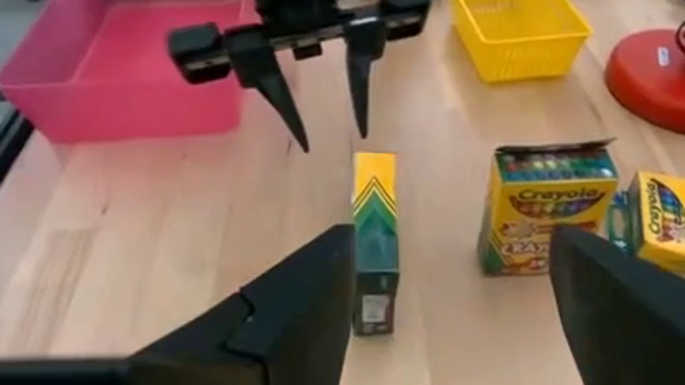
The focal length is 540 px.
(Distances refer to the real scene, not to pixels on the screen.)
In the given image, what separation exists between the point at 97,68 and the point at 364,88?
1.054ft

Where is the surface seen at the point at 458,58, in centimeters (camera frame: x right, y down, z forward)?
(12.2, -14.1, 54.3)

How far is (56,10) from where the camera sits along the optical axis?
0.531 metres

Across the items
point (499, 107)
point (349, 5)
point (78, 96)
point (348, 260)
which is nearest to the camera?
point (348, 260)

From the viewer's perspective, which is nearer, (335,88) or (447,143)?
(447,143)

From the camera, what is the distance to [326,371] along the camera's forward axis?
86 mm

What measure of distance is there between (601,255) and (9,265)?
425 mm

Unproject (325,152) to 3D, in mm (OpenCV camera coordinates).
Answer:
(-13, -35, 463)

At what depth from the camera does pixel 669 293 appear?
0.229 feet

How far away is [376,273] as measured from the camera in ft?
0.979

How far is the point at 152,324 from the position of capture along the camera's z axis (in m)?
0.366

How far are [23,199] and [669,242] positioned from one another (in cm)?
48.4

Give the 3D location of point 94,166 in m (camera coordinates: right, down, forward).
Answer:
(-0.203, -0.022, 0.469)

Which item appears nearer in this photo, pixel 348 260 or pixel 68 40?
pixel 348 260

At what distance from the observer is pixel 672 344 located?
6.3 cm

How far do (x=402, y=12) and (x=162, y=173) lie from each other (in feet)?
0.774

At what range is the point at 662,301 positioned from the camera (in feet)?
0.223

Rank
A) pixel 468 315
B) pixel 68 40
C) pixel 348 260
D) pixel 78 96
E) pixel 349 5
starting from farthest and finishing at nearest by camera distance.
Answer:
pixel 349 5 → pixel 68 40 → pixel 78 96 → pixel 468 315 → pixel 348 260

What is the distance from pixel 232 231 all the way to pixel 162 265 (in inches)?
2.08

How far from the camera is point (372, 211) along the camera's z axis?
326 mm

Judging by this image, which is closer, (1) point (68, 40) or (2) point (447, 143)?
(2) point (447, 143)

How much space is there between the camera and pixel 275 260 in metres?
0.392
